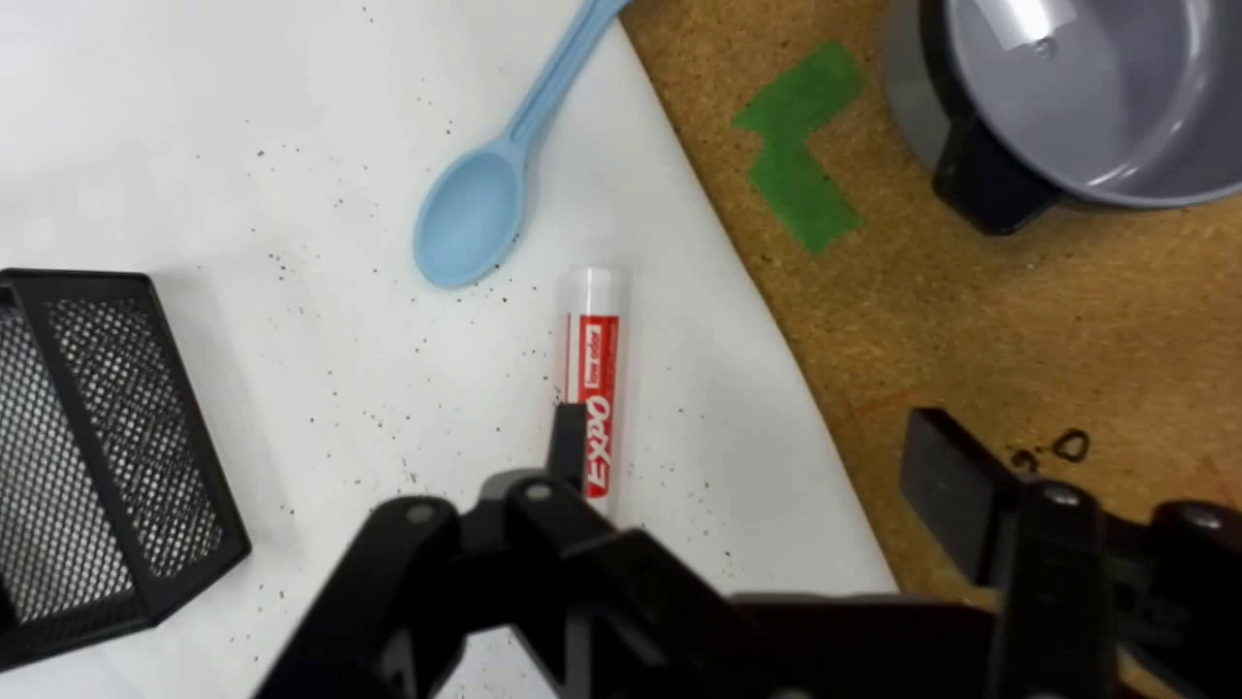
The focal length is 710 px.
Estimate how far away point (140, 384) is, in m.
0.234
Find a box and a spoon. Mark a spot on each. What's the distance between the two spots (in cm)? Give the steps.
Box: pixel (137, 418), depth ≈ 22.9 cm
Spoon: pixel (491, 180), depth ≈ 24.8 cm
Offset in the image plane ≈ 13.7 cm
Depth offset = 24.8 − 22.9 = 1.9 cm
Straight-line distance = √(offset in the image plane² + depth offset²) = √(13.7² + 1.9²) = 13.8 cm
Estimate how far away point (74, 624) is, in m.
0.243
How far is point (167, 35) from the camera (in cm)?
24.5
